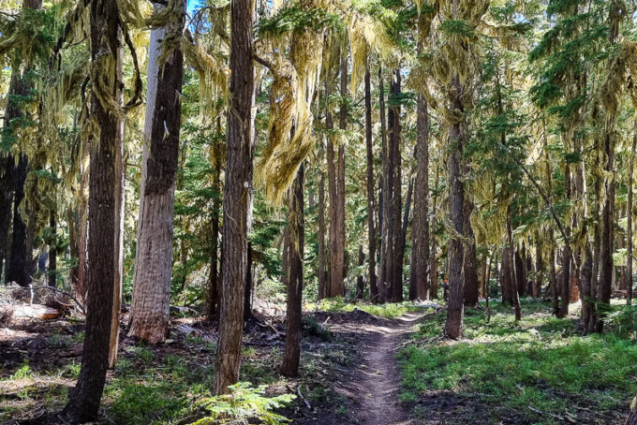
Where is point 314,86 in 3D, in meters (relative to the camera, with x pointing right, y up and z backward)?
(-0.06, 1.73, -7.50)

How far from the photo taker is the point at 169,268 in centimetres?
1162

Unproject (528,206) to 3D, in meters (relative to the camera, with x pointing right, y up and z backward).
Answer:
(7.05, 0.22, -18.46)

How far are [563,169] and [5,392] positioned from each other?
59.4 ft

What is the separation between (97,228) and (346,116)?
19094 mm

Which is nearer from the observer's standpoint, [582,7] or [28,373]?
[28,373]

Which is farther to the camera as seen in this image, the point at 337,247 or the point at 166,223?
the point at 337,247

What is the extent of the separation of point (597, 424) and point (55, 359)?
28.4 feet

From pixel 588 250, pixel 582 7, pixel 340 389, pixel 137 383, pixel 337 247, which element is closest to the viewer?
pixel 137 383

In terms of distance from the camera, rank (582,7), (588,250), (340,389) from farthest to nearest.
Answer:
(582,7) → (588,250) → (340,389)

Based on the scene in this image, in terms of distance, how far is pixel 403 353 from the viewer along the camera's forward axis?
46.2 feet

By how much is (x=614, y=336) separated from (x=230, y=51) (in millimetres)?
11864

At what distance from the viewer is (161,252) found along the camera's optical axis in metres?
11.4

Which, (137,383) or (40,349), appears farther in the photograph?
(40,349)

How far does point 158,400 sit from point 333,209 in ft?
55.3

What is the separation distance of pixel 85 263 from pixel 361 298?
15492 millimetres

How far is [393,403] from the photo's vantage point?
32.6 feet

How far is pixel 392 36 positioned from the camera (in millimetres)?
8205

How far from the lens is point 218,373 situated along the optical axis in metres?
7.01

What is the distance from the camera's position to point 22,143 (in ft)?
44.3

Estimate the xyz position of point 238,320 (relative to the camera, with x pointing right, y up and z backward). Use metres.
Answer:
(-1.01, -1.36, -7.04)

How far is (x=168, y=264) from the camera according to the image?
11573 millimetres

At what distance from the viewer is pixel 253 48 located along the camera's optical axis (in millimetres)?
7573
